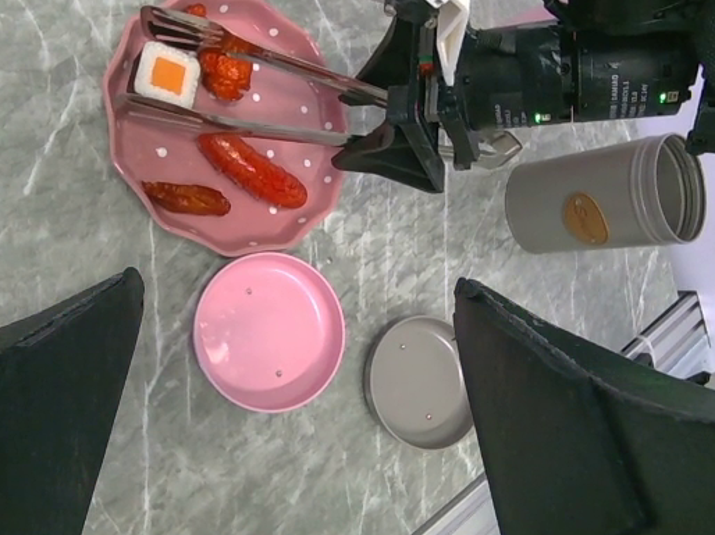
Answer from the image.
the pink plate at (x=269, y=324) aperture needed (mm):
109
